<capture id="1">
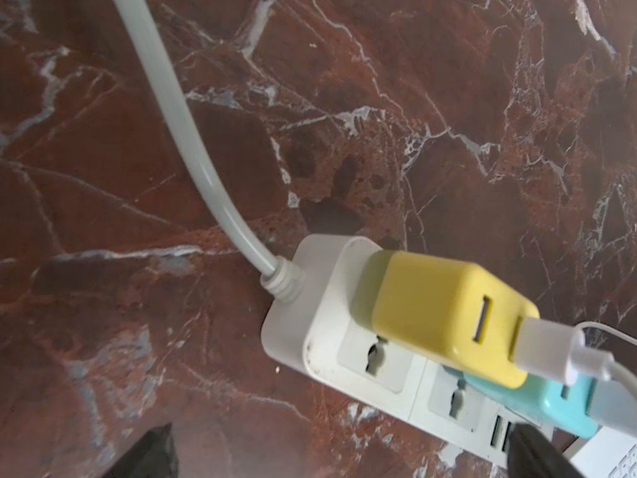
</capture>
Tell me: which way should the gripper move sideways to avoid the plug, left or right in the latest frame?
left

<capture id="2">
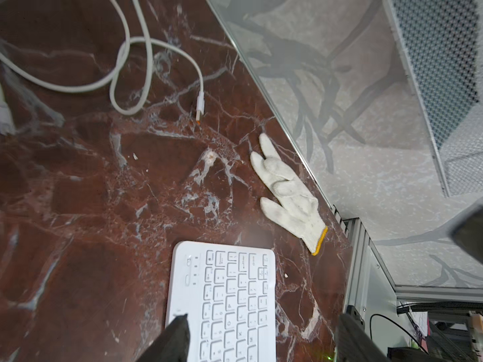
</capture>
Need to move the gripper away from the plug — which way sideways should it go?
right

